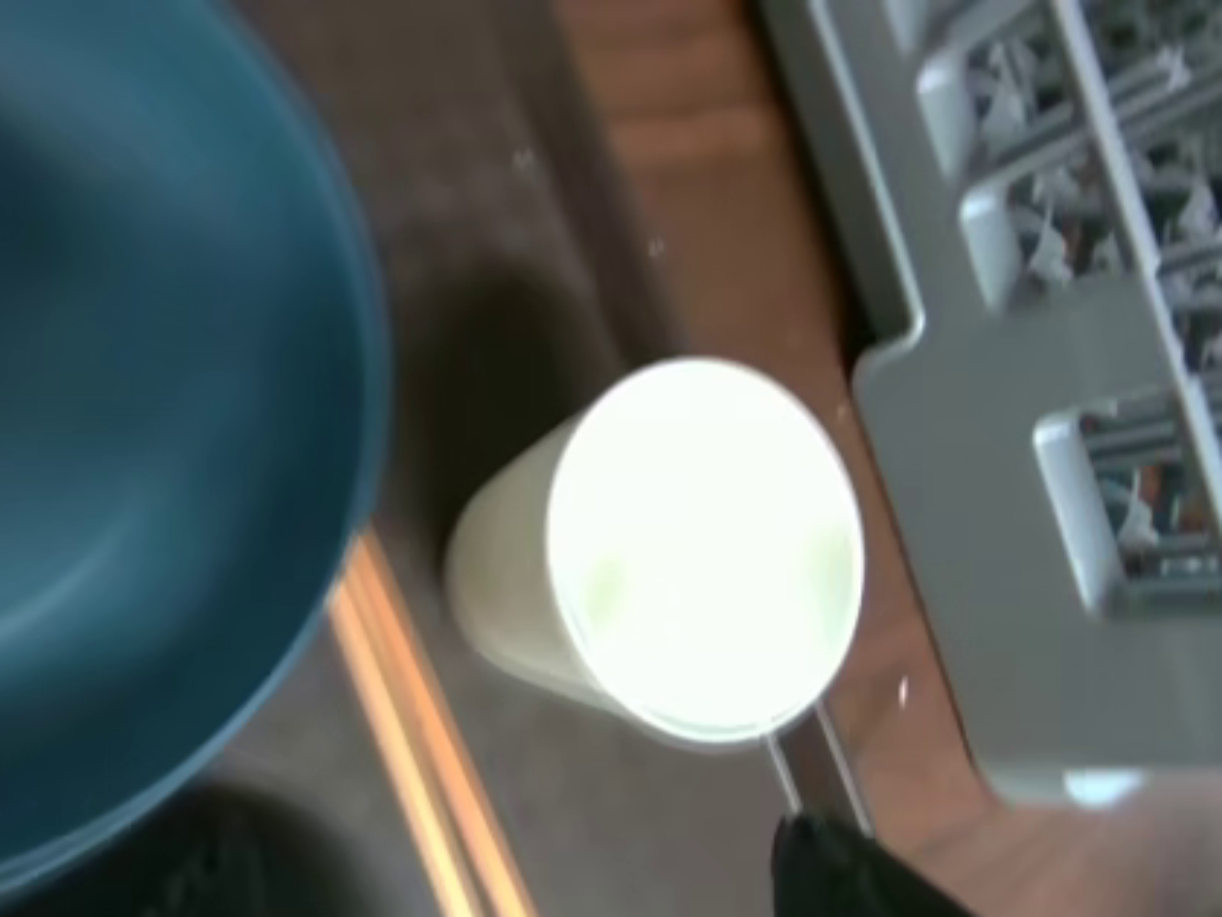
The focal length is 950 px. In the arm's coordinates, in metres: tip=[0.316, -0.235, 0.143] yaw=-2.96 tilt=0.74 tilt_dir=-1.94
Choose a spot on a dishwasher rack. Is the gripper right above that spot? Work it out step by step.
Dishwasher rack: at (1115, 164)
Spot straight below the gripper: (237, 749)
Gap right in the picture ≈ 0.191 m
Gap up in the picture ≈ 0.149 m
Picture right, in the arm's axes = (cos(yaw), sin(yaw)) = (cos(-2.96), sin(-2.96)) = (-0.984, -0.181)
Picture up, in the arm's axes = (-sin(yaw), cos(yaw)) = (0.181, -0.984)
Move = gap right × picture right + gap up × picture up = 0.191 × (-0.984, -0.181) + 0.149 × (0.181, -0.984) = (-0.161, -0.181) m
Goal = tip + move = (0.316, -0.235) + (-0.161, -0.181) = (0.155, -0.416) m
Distance to move = √((-0.161)² + (-0.181)²) = 0.242 m
Lined up (within 0.02 m)? 0.242 ≥ 0.02, so no
